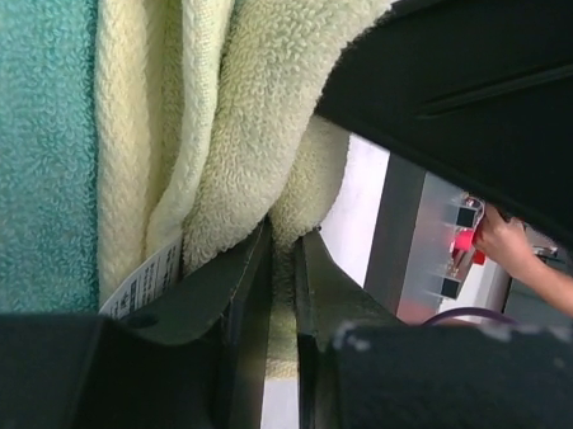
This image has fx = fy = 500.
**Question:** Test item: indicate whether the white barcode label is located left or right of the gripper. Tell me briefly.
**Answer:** From what I can see, left.

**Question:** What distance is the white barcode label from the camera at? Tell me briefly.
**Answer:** It's roughly 99 millimetres from the lens.

